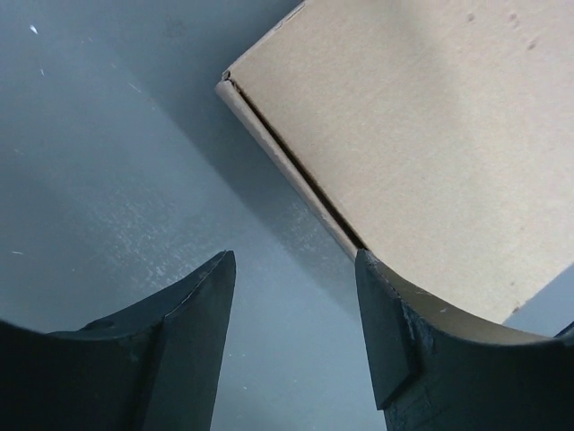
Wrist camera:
The side of the gripper that the box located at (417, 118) is on is the right.
In the pointing direction, the distance still to close between the jaws and the box is 4.5 cm.
